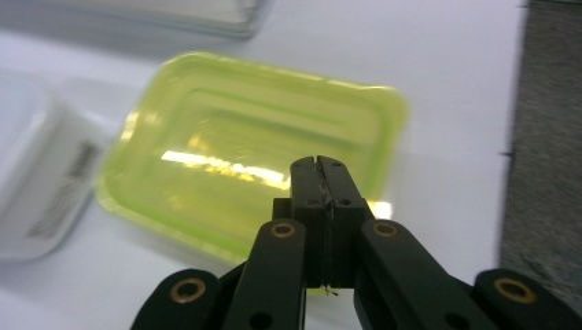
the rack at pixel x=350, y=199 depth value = no rack in this image
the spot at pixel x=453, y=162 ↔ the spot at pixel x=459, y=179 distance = 0.011 metres
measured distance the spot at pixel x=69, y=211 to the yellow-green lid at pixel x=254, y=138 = 0.134 metres
